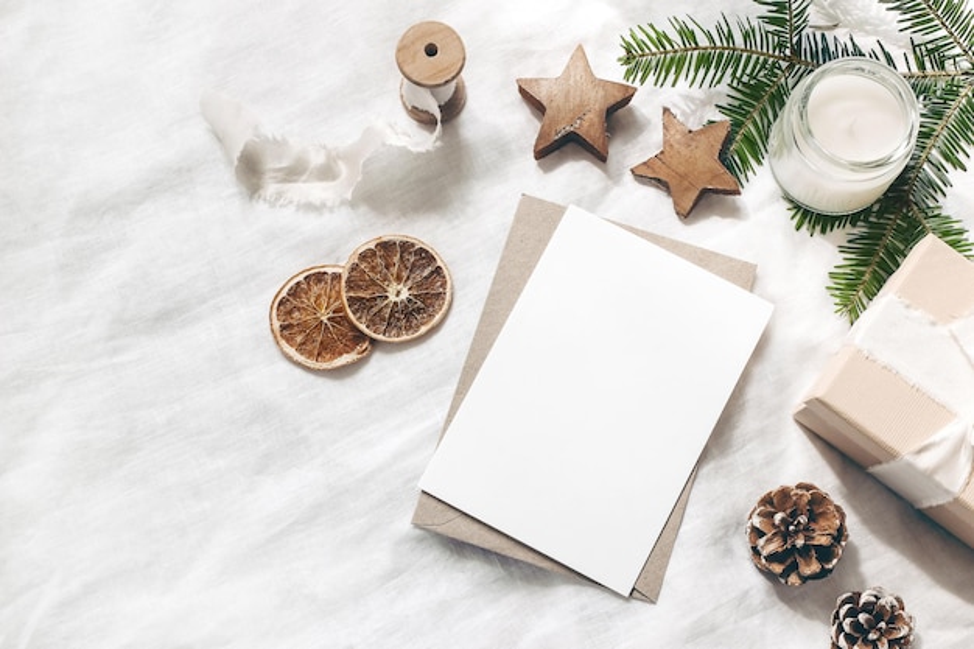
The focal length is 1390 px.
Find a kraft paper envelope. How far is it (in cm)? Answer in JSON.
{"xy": [484, 336], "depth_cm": 72.0}
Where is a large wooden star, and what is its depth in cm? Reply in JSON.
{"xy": [574, 108], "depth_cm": 72.5}
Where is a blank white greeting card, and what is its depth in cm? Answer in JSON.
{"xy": [598, 400], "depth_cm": 71.2}
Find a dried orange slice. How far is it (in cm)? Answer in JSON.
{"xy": [395, 288], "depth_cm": 71.7}
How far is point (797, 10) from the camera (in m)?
0.713
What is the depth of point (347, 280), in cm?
71.2
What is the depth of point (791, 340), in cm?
72.2
